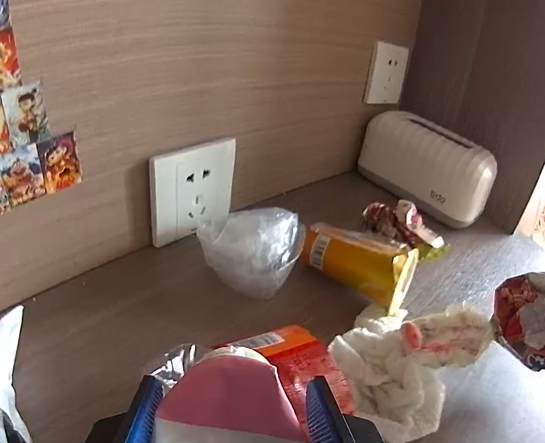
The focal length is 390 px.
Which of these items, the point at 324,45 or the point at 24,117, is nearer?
the point at 24,117

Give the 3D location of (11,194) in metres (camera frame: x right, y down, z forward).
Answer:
(-0.171, -0.026, 0.214)

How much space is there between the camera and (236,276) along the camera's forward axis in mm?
282

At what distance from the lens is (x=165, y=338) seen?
9.66 inches

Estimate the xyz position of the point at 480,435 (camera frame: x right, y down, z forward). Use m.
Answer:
(0.151, 0.138, 0.209)

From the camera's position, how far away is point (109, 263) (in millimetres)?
302

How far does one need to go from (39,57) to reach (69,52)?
0.020 metres

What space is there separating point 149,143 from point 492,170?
15.42 inches

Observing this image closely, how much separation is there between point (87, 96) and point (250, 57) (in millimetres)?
144

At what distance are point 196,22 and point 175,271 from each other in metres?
0.200

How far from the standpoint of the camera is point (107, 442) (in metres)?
0.073

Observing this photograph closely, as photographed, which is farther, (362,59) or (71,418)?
(362,59)

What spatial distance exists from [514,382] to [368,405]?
0.498 ft

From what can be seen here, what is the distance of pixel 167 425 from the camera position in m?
0.091

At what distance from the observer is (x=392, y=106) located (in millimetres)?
520

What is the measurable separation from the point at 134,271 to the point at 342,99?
0.301 m

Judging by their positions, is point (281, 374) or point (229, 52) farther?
point (229, 52)

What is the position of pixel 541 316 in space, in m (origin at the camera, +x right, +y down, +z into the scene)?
(0.186, 0.053, 0.211)

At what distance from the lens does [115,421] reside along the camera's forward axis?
8.2 centimetres

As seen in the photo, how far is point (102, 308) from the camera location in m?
0.260

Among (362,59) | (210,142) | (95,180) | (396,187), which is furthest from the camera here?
(396,187)

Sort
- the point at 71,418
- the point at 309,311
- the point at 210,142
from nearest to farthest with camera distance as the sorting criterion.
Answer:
the point at 71,418, the point at 309,311, the point at 210,142

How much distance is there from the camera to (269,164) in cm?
39.8
